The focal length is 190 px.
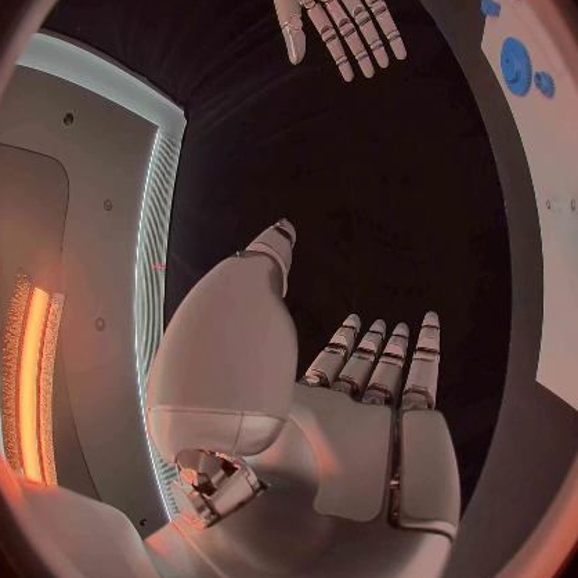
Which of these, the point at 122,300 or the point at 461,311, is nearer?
the point at 461,311

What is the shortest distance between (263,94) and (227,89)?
1.315 ft

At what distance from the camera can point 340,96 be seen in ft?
2.037

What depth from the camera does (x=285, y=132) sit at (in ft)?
2.434

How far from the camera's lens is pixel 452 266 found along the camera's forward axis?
1.472ft

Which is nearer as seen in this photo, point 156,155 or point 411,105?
point 411,105

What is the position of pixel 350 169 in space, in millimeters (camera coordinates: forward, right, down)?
(614, 224, -347)

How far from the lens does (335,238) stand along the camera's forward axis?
64.1 cm

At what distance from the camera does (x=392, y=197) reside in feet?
1.791

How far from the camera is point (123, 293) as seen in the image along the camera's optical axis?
0.966 m

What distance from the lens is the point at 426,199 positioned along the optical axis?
489 millimetres

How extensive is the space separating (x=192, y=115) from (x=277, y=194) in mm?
1147

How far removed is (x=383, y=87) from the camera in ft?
1.757

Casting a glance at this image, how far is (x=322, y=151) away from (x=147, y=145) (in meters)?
1.312

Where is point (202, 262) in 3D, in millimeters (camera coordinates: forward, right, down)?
(956, -465, -112)

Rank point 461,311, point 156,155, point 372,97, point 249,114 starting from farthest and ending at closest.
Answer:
point 156,155
point 249,114
point 372,97
point 461,311

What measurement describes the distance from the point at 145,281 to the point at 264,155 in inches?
39.88

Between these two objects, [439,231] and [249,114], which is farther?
[249,114]

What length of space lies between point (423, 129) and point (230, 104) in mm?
1084

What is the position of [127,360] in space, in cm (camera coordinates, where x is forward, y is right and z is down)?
(96.7, -106.7, 39.2)

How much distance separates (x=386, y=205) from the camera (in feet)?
1.824

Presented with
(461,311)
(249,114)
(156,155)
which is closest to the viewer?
(461,311)

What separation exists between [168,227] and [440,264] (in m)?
1.536
